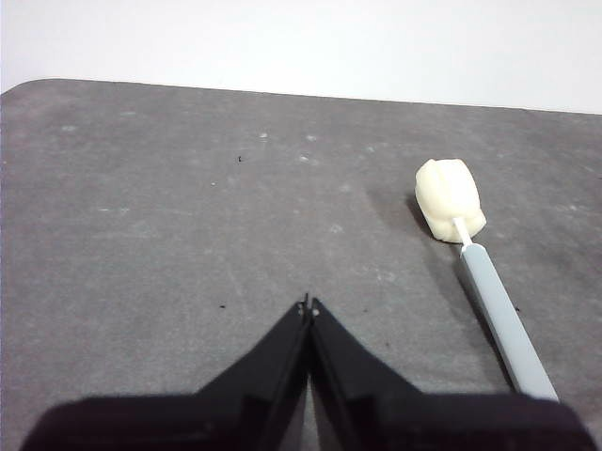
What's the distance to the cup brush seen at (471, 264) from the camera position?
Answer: 32.6 centimeters
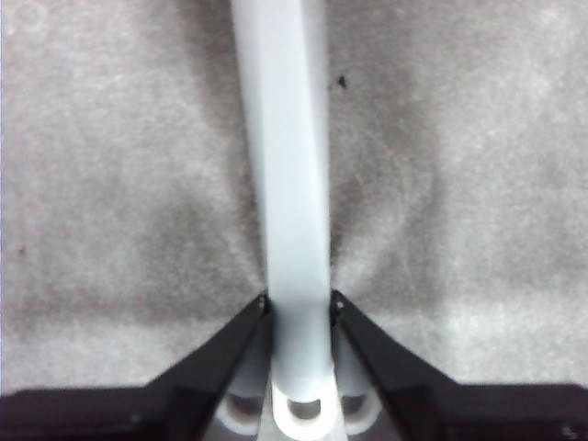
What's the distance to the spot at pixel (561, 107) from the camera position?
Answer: 13.7 centimeters
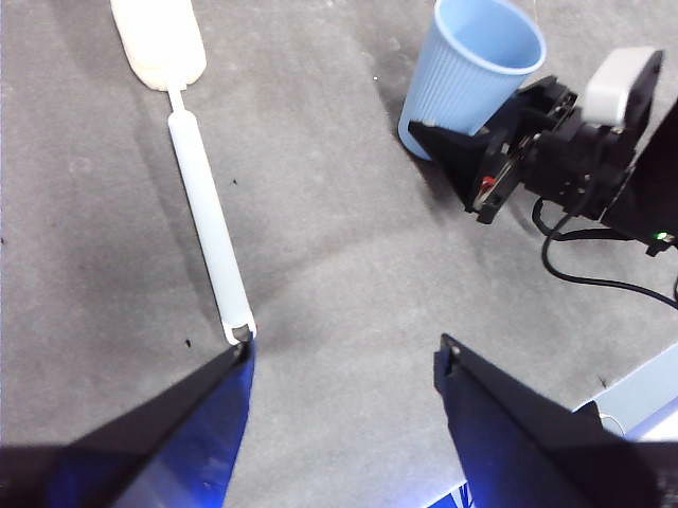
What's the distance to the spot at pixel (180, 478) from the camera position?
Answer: 8.4 centimeters
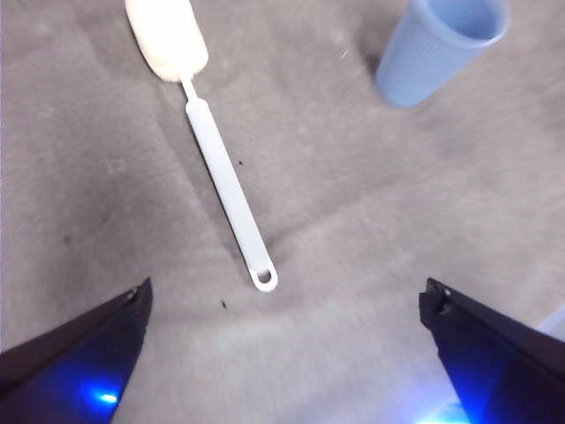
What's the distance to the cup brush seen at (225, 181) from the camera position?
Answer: 31.9 centimeters
